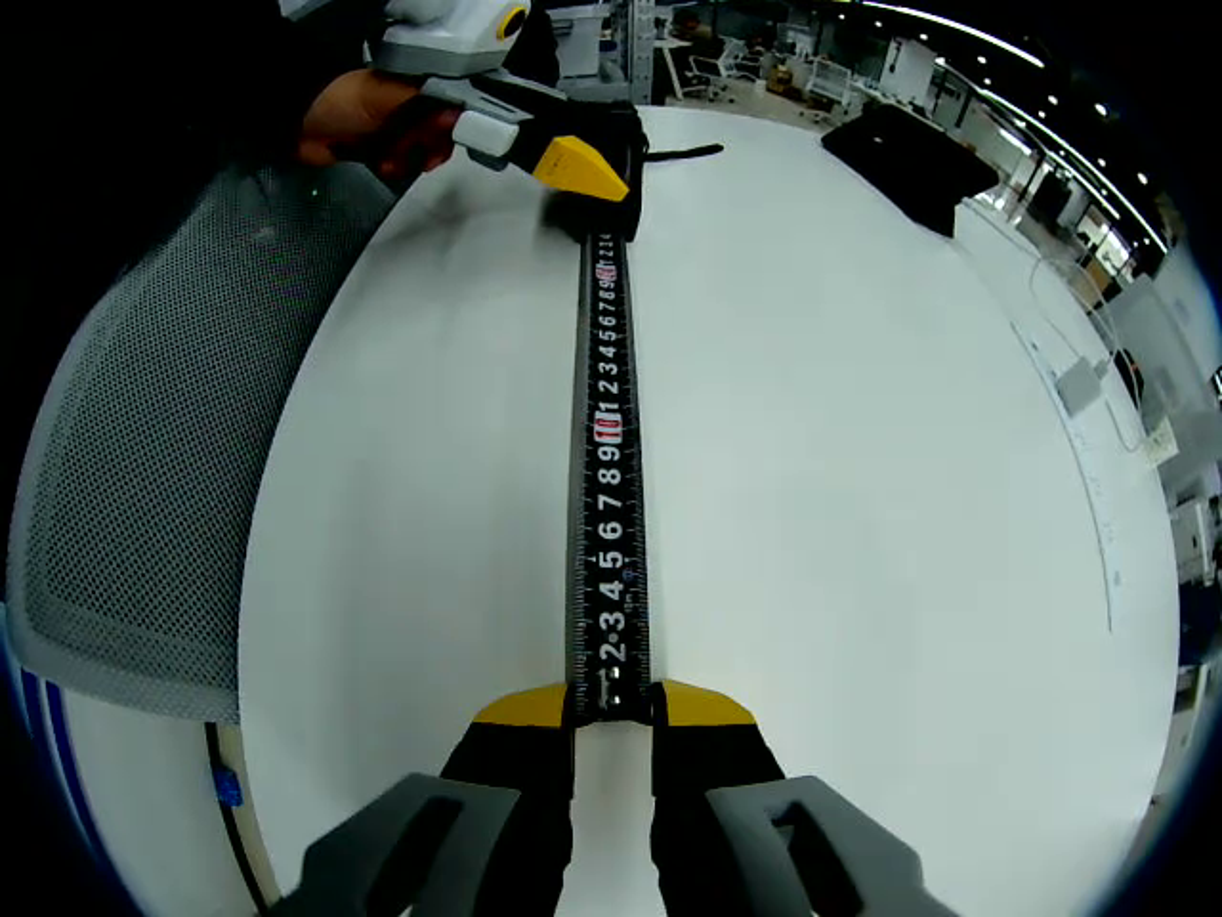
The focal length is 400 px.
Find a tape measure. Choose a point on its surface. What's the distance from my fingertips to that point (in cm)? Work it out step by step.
Where the fingertips would meet: at (629, 667), depth ≈ 12.5 cm
Tape measure: at (608, 577), depth ≈ 11.9 cm
Ahead = object depth - fingertip depth = 11.9 - 12.5 = -0.6 cm
Right of the fingertips ≈ -0.7 cm
Down from the fingertips ≈ -3.3 cm
Total distance = √(ahead² + right² + down²) = √((-0.6)² + (-0.7)² + (-3.3)²) = 3.4 cm
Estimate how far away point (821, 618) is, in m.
0.132
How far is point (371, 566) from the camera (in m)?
0.141
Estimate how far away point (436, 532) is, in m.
0.147
